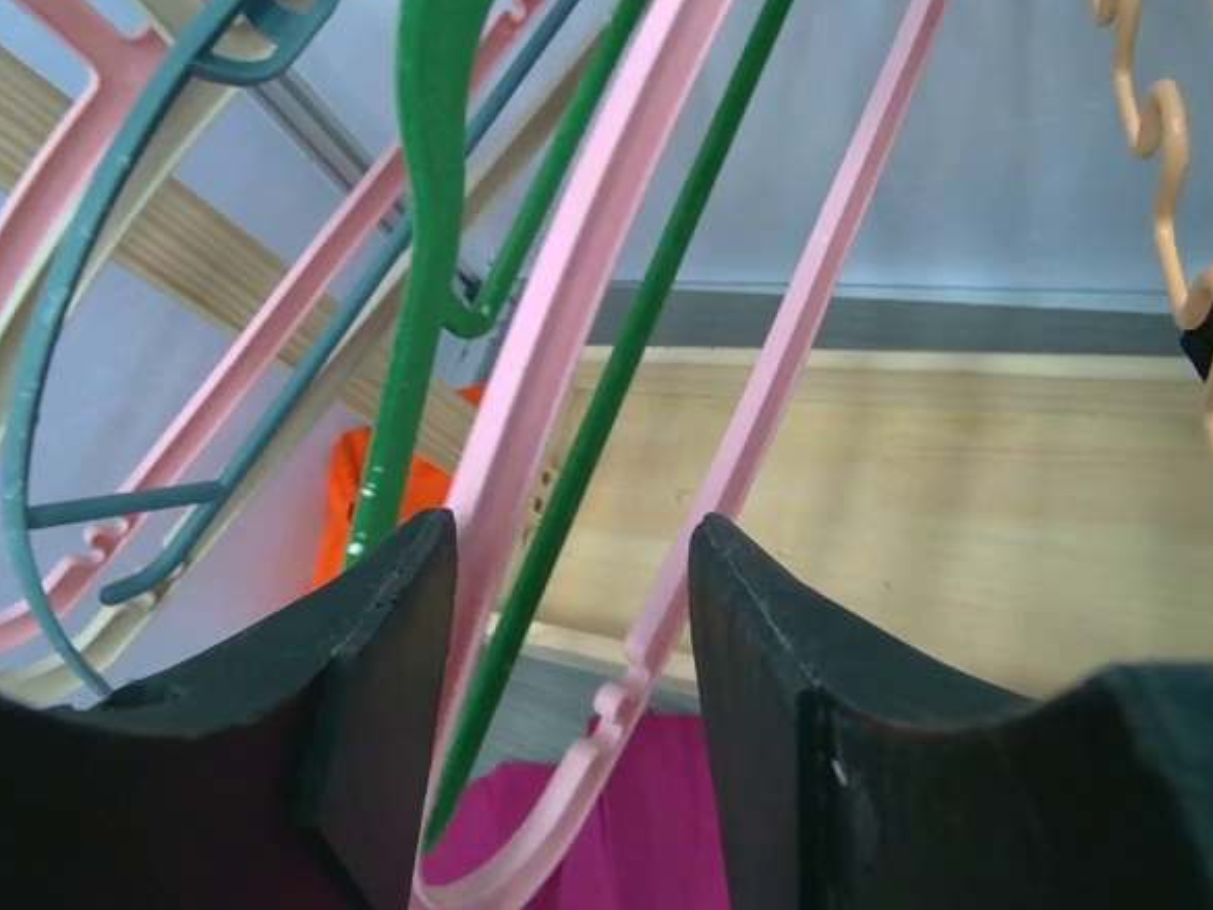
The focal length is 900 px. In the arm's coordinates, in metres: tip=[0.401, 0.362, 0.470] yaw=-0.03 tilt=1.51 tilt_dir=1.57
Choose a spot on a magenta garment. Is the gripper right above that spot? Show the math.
Magenta garment: pixel (647, 848)
Where the gripper would land: (949, 891)
Offset right in the picture ≈ -0.162 m
Offset up in the picture ≈ 0.032 m
Picture right, in the arm's axes = (cos(yaw), sin(yaw)) = (cos(-0.03), sin(-0.03)) = (1.000, -0.030)
Picture up, in the arm's axes = (-sin(yaw), cos(yaw)) = (0.030, 1.000)
Move = offset right · picture right + offset up · picture up = -0.162 · (1.000, -0.030) + 0.032 · (0.030, 1.000) = (-0.161, 0.037) m
Goal = tip + move = (0.401, 0.362) + (-0.161, 0.037) = (0.240, 0.399) m
Distance to move = √((-0.161)² + 0.037²) = 0.165 m
Lined up (within 0.02 m)? 0.165 ≥ 0.02, so no
